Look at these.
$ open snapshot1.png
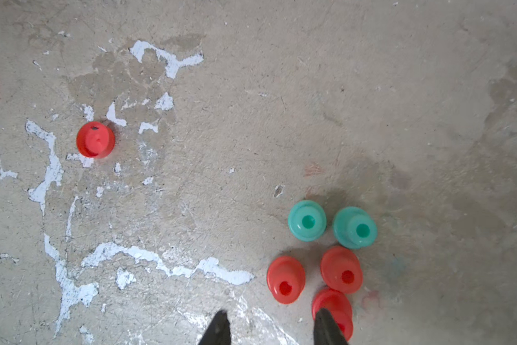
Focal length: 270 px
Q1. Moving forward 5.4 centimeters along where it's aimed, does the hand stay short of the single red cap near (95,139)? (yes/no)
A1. Yes.

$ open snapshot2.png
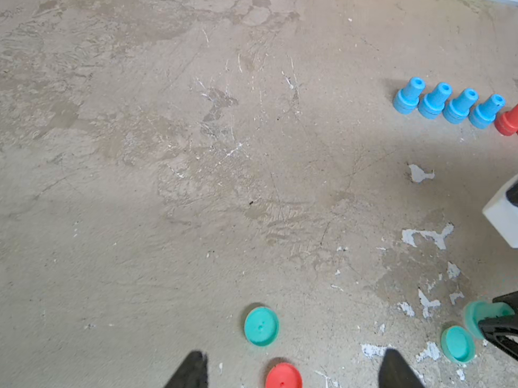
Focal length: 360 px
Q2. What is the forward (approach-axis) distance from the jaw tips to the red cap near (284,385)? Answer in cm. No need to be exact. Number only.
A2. 10

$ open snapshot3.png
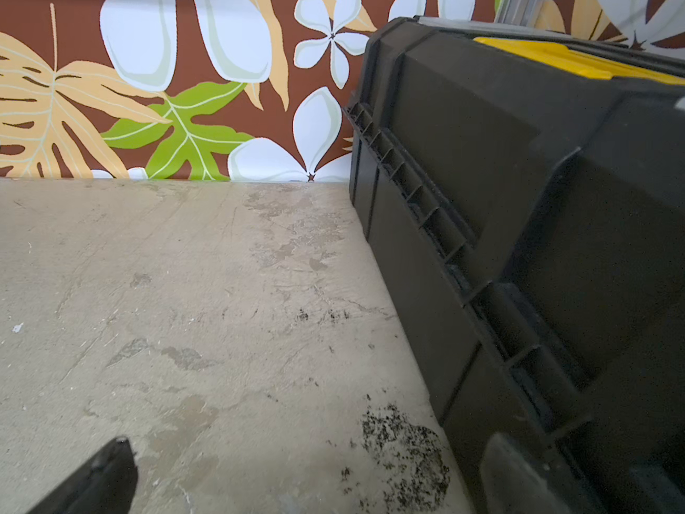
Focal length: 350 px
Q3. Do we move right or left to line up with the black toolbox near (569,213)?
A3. right

